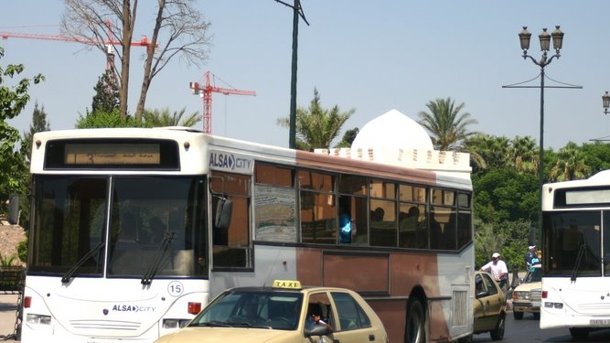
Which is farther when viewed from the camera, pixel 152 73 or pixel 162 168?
pixel 152 73

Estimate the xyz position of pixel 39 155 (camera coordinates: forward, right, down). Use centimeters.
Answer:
(1621, -328, -20)

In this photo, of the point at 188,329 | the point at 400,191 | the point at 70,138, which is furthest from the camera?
the point at 400,191

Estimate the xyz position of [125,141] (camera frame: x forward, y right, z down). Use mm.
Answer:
(15818, -2166, -364)

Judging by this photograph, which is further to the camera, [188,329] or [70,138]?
[70,138]

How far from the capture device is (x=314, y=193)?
59.7 ft

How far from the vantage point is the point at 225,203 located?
15237 mm

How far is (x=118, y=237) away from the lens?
1564 centimetres

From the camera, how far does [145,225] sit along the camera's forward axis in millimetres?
15638

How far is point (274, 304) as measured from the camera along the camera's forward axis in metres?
13.9

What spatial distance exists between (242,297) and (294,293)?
0.56m

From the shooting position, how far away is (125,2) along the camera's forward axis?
44352 mm

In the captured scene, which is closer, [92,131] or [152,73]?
[92,131]

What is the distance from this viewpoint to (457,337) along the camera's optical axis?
908 inches

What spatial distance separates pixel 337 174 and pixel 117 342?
15.6 ft

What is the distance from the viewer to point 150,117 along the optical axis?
70.9 m

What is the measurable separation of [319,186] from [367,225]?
5.27 ft

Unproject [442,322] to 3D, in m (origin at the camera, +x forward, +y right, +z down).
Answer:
(22.41, 2.36, 2.60)

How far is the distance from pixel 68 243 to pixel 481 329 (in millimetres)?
12096

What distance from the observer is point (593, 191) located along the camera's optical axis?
82.8 feet

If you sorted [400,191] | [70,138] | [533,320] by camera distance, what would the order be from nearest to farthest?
[70,138] → [400,191] → [533,320]

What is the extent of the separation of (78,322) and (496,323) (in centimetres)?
1281

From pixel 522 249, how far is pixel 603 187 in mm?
46698
